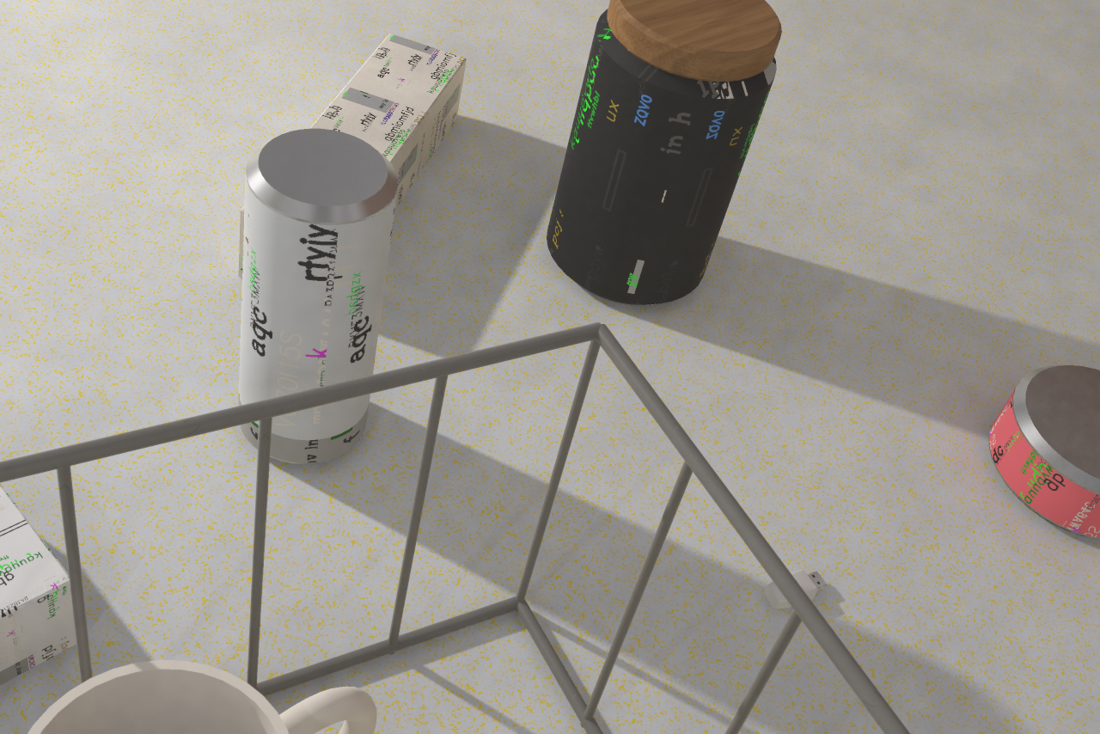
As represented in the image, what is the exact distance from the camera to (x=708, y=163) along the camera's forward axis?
57.7 centimetres

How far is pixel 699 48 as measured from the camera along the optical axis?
53.8 centimetres

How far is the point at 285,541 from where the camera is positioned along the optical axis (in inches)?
19.65

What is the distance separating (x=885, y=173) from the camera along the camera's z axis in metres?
0.77

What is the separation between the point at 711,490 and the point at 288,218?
0.582 feet

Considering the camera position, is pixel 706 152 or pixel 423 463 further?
pixel 706 152

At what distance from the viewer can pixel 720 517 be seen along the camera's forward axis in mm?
550

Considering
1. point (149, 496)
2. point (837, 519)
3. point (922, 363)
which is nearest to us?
point (149, 496)

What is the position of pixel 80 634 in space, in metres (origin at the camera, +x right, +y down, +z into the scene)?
(-0.137, 0.078, 0.375)

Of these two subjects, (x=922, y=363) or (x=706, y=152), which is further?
(x=922, y=363)

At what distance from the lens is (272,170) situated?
0.44 m

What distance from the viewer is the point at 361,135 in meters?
0.63

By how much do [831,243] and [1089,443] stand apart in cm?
18.8

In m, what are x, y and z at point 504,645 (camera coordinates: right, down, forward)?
(-0.017, 0.105, 0.484)

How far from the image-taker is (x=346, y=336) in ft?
1.57

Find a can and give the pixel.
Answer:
(313,283)

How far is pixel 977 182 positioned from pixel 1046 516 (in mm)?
273

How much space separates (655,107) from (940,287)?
231 millimetres
